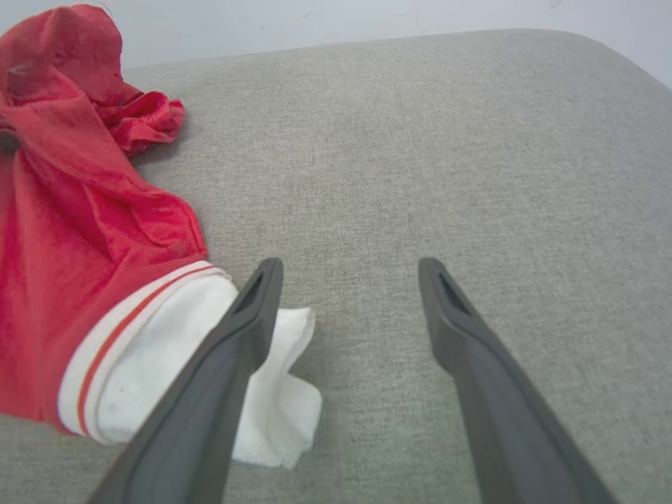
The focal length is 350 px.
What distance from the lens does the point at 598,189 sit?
0.193 meters

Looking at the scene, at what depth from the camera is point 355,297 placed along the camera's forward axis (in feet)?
0.533

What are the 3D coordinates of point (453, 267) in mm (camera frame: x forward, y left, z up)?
(168, -58, -8)

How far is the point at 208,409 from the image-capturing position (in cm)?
6.4

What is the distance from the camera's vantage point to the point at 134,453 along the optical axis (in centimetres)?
5.6

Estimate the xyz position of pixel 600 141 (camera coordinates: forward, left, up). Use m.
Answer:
(0.219, -0.177, 0.074)

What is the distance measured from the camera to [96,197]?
183 millimetres

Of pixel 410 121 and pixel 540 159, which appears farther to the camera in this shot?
pixel 410 121

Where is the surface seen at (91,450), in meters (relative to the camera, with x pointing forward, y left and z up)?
(0.136, 0.099, -0.080)

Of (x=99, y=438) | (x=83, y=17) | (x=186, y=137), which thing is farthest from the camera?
(x=186, y=137)

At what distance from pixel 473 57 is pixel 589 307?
0.263 meters

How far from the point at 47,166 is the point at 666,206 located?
1.126ft

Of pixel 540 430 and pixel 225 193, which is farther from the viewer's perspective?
pixel 225 193

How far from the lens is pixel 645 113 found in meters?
0.241

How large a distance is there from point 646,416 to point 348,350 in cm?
11.8

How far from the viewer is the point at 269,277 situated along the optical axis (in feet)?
0.317

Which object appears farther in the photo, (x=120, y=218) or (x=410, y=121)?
(x=410, y=121)

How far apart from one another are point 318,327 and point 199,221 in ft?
0.318

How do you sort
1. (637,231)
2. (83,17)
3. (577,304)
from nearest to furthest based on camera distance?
(577,304)
(637,231)
(83,17)

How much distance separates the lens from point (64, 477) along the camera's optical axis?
0.132 meters

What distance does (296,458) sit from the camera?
119mm

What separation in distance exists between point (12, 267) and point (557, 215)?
0.297m

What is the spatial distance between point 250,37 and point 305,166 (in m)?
0.427
